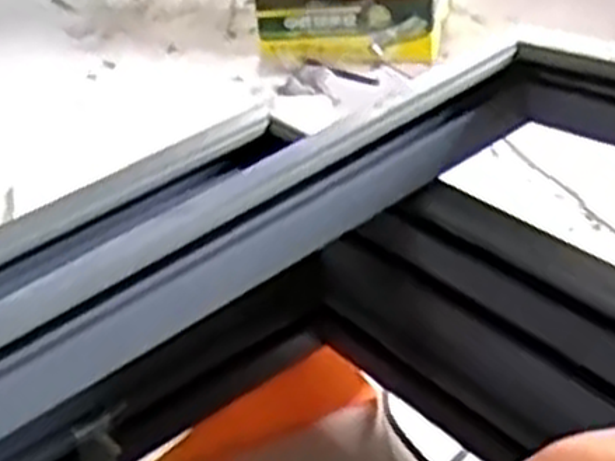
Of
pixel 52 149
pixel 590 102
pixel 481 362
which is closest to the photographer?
pixel 590 102

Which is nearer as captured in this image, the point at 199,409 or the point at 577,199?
the point at 199,409

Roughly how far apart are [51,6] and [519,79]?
1.501m

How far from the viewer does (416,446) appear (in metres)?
1.081

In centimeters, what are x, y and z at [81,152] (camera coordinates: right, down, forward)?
(-34.4, -12.0, 162.7)

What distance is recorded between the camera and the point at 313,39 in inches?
72.09

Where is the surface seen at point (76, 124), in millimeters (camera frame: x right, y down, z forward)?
(-374, -173, 1729)

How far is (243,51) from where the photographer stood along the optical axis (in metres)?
1.903

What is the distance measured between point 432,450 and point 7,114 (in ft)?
3.371

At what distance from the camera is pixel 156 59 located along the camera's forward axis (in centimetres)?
190.7

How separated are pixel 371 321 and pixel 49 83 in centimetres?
102.0

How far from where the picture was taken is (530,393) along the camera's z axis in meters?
0.899

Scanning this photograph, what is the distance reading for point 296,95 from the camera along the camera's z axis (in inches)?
68.26

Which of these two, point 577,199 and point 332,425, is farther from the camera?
point 577,199

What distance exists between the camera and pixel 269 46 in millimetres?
1858

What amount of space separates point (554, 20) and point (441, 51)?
1.180 feet

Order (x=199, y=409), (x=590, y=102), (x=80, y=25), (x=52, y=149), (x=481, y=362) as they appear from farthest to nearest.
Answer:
(x=80, y=25) → (x=52, y=149) → (x=199, y=409) → (x=481, y=362) → (x=590, y=102)

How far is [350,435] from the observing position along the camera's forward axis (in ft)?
3.661

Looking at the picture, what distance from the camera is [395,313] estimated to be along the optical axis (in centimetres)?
100.3

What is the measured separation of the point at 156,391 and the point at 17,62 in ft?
3.591

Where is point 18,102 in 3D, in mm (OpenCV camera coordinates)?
(-485, -215, 1802)

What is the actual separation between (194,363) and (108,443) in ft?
0.363

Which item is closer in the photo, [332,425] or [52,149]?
[332,425]
